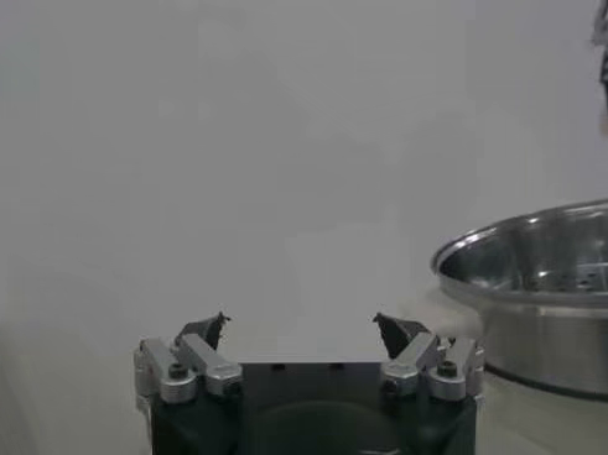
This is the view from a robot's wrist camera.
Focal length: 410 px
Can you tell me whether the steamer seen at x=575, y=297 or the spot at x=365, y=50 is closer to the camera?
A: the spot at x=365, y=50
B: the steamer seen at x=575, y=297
B: the steamer seen at x=575, y=297
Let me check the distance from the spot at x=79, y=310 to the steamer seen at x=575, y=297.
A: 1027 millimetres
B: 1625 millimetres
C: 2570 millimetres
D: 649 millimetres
D: 649 millimetres
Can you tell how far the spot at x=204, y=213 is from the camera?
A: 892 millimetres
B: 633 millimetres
B: 633 millimetres
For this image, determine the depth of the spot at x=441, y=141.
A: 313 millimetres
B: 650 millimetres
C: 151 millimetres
B: 650 millimetres
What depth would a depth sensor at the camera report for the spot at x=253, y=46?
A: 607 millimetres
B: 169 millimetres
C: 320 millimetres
A: 607 millimetres
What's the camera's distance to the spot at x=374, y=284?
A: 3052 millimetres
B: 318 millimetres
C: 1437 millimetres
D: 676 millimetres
D: 676 millimetres
